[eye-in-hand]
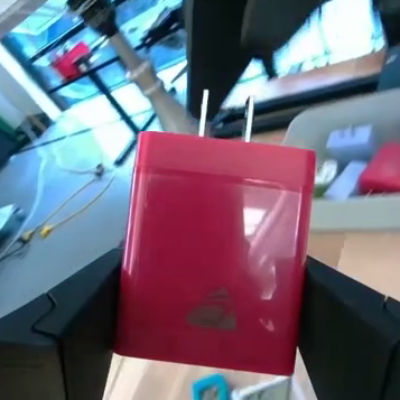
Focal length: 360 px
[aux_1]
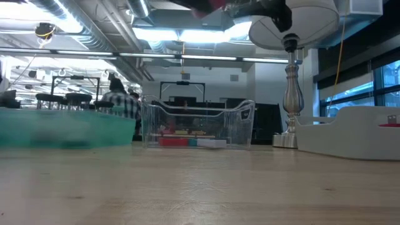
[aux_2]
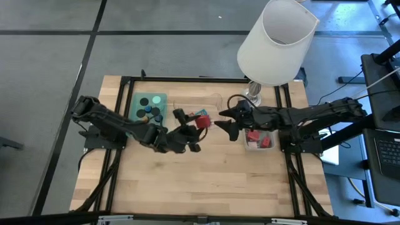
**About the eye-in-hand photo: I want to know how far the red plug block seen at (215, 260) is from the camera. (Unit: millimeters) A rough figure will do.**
Estimated at 88 millimetres.

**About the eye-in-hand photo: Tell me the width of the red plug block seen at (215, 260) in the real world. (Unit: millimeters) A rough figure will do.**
Maybe 44 millimetres.

